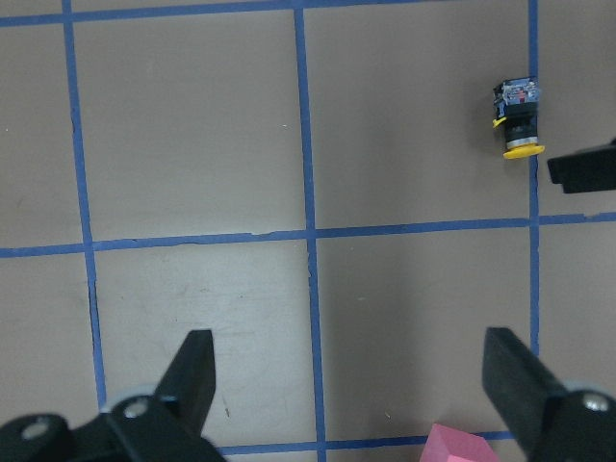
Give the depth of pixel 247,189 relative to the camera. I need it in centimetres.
About 47.7 centimetres.

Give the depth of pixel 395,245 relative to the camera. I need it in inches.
About 19.0 inches.

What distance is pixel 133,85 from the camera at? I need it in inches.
About 18.4 inches.

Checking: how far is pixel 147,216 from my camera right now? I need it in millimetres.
About 479 millimetres.

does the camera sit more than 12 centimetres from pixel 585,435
No.

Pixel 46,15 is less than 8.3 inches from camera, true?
No.

